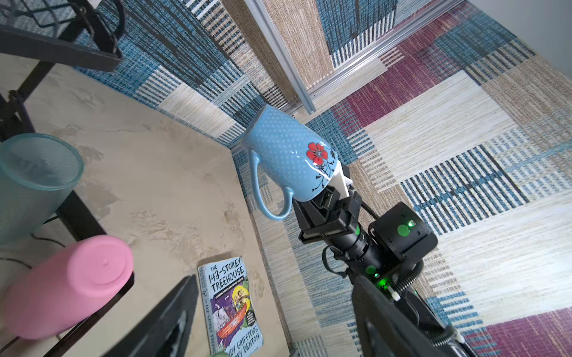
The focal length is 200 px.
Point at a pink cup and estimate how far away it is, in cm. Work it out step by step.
Pixel: (72, 284)
Edges: (48, 259), (87, 316)
Size in pixels = sqrt((87 - 48)**2 + (316 - 259)**2) = 69 px
Actual size ~ 6.5 cm
Distance = focal length * actual size / size in pixels = 200 * 6.5 / 69 = 18.8 cm
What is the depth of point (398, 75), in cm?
66.5
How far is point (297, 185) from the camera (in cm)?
23.2
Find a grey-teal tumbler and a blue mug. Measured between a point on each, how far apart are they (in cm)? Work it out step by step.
Grey-teal tumbler: at (40, 161), depth ~ 18.9 cm
Blue mug: at (296, 158), depth ~ 22.3 cm
Gap across the image ~ 24.6 cm
Depth gap = 22.3 - 18.9 = 3.4 cm
Distance = sqrt(gap across the image**2 + depth gap**2) = sqrt(24.6**2 + 3.4**2) = 24.8 cm
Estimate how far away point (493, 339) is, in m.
0.467
